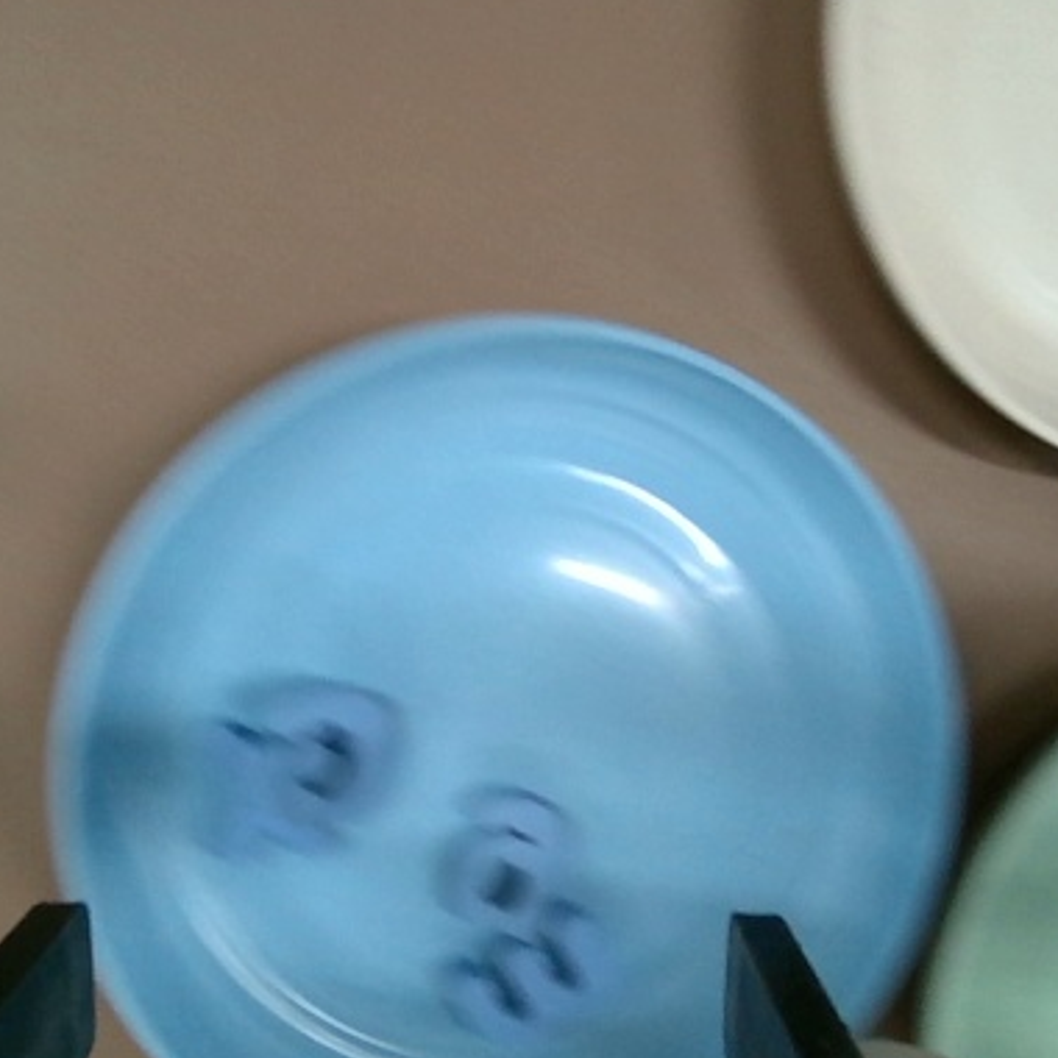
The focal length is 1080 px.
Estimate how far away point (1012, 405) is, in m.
0.260
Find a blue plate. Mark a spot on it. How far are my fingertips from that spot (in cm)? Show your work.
Where the fingertips would meet: at (411, 963), depth ~ 16.4 cm
Blue plate: at (627, 599), depth ~ 26.2 cm
Forward = object depth - fingertip depth = 26.2 - 16.4 = 9.8 cm
Right of the fingertips ~ 4.6 cm
Down from the fingertips ~ -5.1 cm
Distance = sqrt(forward**2 + right**2 + down**2) = sqrt(9.8**2 + 4.6**2 + (-5.1)**2) = 12.0 cm
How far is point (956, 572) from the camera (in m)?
0.281
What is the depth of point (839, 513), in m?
0.250
